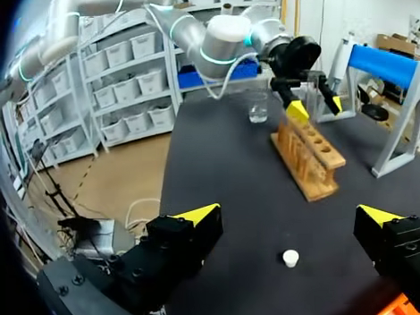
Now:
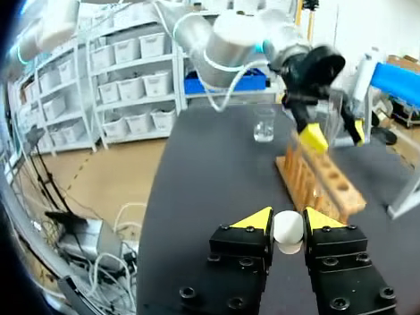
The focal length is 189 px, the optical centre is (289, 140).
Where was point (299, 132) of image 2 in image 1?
[285, 109]
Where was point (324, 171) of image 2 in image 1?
[311, 139]
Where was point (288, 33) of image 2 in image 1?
[272, 27]
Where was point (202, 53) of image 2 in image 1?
[199, 51]
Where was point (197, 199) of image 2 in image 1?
[205, 174]
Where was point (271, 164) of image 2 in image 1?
[266, 140]
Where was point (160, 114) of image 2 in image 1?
[157, 110]
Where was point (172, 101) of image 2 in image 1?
[168, 97]
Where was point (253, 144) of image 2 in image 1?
[249, 126]
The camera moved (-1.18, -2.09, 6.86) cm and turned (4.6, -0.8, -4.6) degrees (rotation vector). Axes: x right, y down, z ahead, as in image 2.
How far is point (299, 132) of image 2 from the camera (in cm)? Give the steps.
Match in image 1: (285, 109)
Lens distortion: small
Corrected for the turn = (285, 109) rotated by (-4.6, 0.8, 4.6) degrees = (290, 124)
Shift in x = 290 − 299 = -9 px, too small to triangulate
Depth by eye ≈ 26.9 cm
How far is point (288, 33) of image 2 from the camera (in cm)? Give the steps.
Match in image 1: (272, 27)
Lens distortion: too large to triangulate
Depth by eye ≈ 33.8 cm
